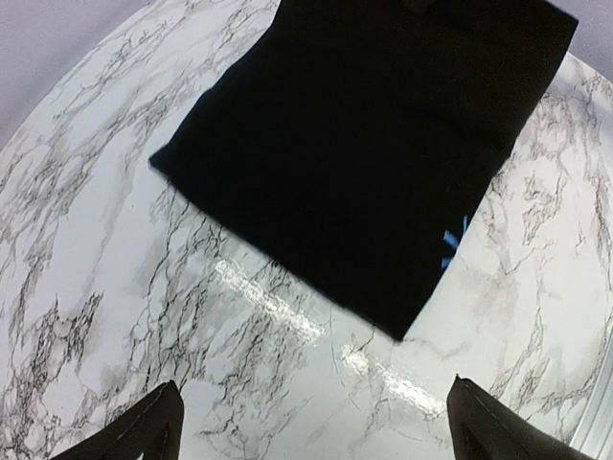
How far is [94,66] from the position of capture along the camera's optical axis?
327 mm

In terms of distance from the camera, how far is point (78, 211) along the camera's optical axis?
25.0 centimetres

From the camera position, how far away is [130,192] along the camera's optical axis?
0.826ft

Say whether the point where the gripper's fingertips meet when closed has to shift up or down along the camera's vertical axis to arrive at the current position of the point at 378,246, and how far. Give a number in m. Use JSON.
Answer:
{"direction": "up", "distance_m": 0.046}

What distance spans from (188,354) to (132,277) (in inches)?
3.01

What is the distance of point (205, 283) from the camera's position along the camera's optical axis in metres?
0.222

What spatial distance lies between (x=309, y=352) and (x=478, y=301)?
0.124 m

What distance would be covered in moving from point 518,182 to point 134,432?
0.297m

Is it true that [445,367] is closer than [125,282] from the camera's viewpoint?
Yes

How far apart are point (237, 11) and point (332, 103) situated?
229 mm

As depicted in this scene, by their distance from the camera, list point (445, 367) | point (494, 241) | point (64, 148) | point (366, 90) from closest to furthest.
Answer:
point (445, 367) → point (494, 241) → point (366, 90) → point (64, 148)

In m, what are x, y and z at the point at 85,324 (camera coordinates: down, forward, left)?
(0.072, 0.214, 0.186)

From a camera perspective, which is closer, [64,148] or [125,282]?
[125,282]

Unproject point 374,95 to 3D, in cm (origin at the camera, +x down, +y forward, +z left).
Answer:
(-11.4, 24.2, -5.0)

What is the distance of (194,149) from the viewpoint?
0.255 m

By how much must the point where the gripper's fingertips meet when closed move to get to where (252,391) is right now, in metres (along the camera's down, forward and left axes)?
(0.049, 0.102, 0.041)

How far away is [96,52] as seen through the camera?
339 millimetres

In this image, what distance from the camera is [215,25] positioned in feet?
1.076

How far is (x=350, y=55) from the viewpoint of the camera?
0.240 meters

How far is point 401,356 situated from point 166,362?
16.4 cm

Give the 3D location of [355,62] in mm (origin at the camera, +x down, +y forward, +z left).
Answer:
(-144, 240, -36)

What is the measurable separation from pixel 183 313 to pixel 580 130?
16.61 inches

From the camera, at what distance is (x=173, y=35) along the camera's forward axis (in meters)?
0.328

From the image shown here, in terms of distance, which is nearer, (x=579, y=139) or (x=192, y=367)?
(x=192, y=367)

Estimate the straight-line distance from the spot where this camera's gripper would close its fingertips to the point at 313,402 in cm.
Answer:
11.3

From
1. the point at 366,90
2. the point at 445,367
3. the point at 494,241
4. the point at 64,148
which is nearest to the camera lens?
the point at 445,367

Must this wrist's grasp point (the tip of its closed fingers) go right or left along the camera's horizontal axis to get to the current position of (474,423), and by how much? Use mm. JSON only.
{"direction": "right", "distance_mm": 45}
